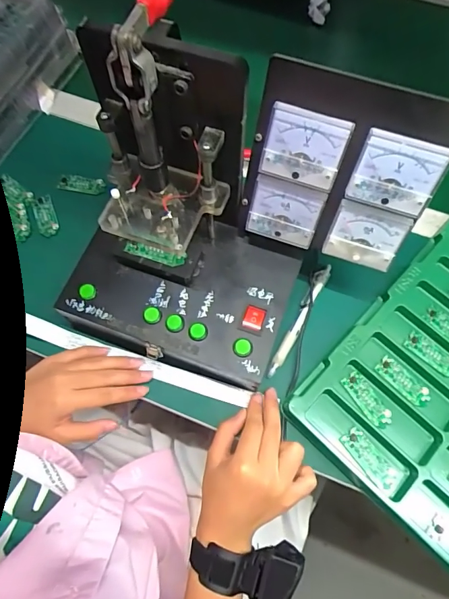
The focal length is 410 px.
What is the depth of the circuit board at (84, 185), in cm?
52.2
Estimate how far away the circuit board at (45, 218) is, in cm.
50.5
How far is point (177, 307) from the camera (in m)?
0.396
